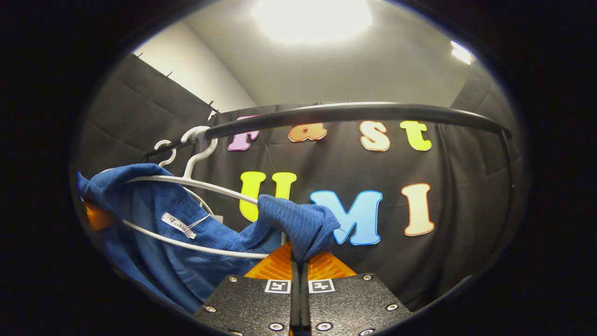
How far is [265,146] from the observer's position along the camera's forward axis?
86.8cm

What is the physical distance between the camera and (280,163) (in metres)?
0.812

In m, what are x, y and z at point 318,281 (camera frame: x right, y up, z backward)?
(0.011, -0.072, -0.064)

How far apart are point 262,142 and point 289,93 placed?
179.8cm

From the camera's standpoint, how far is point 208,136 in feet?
0.526

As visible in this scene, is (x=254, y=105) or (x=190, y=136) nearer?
(x=190, y=136)

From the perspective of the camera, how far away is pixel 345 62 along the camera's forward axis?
1.453m

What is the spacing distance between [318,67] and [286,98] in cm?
86.2

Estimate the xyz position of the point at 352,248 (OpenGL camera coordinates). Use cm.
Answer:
(23.3, -38.7, -55.4)

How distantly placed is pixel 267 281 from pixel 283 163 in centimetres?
75.8

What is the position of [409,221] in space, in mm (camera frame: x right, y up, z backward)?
(515, -268, -524)

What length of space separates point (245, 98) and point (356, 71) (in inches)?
70.50

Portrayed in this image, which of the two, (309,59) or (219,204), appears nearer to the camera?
(219,204)

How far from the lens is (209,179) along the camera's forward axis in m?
0.816

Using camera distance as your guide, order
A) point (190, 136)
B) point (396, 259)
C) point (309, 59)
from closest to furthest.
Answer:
point (190, 136), point (396, 259), point (309, 59)

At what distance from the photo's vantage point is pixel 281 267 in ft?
0.282

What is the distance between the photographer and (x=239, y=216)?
68.8 cm

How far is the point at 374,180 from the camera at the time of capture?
2.177 ft

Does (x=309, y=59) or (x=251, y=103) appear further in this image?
(x=251, y=103)

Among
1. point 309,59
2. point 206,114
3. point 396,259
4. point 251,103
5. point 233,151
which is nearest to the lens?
point 396,259

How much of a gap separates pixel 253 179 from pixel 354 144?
1.958ft

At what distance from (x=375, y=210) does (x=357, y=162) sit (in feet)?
0.951

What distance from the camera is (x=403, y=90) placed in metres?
1.584
